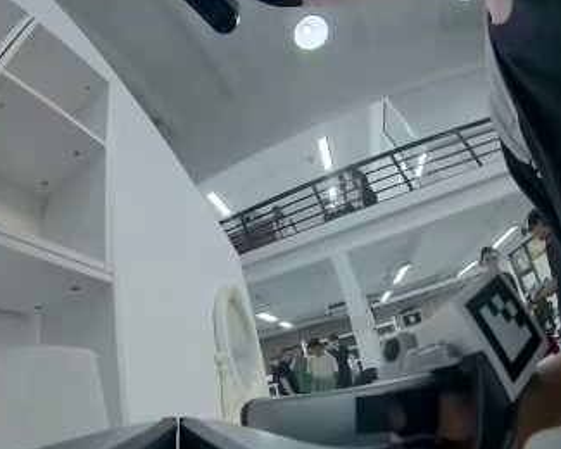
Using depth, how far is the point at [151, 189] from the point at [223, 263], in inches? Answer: 33.8 in
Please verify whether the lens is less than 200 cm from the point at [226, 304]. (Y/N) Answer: Y
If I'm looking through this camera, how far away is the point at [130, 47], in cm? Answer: 360.3 cm
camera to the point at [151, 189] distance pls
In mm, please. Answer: 1128 mm
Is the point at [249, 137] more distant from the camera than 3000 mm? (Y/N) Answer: Y
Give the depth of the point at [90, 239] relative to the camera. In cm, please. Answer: 40.1 cm
